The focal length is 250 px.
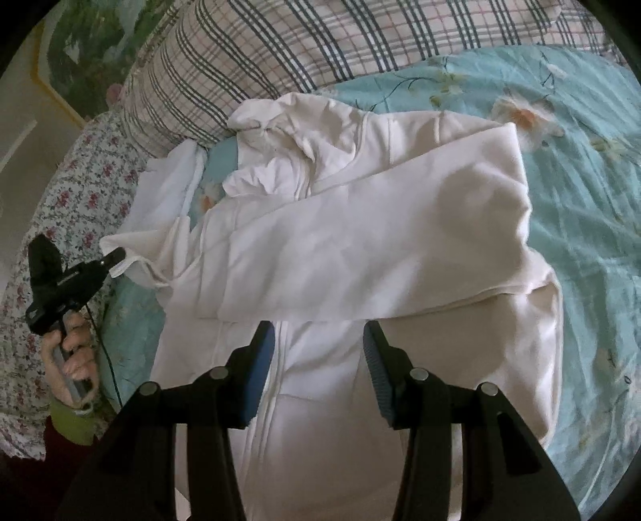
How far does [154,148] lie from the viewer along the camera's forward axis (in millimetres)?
617

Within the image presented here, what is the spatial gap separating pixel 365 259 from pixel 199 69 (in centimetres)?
52.0

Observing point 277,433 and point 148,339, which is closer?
point 277,433

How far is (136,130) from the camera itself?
21.06 inches

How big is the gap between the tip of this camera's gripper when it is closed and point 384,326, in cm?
9.1

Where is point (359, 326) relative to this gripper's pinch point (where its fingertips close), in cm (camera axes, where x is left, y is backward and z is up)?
(-3.6, -8.2, -2.0)

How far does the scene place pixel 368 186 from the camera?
27.1cm

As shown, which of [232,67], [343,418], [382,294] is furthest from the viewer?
[232,67]

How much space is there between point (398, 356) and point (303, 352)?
0.143m

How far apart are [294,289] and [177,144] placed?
0.660 m

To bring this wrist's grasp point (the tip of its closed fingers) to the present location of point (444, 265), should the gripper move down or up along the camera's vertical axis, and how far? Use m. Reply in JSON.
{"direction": "up", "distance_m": 0.035}

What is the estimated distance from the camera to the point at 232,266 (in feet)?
0.909

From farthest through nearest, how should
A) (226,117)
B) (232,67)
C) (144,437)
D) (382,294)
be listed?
(226,117) > (232,67) > (382,294) > (144,437)

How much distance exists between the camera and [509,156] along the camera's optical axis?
17.2 cm

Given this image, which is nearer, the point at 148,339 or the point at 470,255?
the point at 470,255

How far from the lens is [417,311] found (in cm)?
18.6

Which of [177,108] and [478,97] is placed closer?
[478,97]

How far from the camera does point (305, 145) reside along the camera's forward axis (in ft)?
1.063

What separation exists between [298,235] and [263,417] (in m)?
0.200

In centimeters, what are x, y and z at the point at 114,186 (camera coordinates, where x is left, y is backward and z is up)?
(63.9, -54.6, 24.0)

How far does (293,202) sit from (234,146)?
0.323m

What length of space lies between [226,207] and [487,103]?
40.5 centimetres

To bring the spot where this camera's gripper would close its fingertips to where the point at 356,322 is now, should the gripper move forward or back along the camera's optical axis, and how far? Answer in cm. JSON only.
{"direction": "forward", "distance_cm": 8.6}

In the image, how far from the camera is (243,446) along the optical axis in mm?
190

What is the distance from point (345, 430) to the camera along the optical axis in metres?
0.164

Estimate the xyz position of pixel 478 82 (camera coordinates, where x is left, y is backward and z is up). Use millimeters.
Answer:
(-222, -213, 249)

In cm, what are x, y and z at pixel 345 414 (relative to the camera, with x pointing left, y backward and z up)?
(-2.2, -17.3, -12.3)
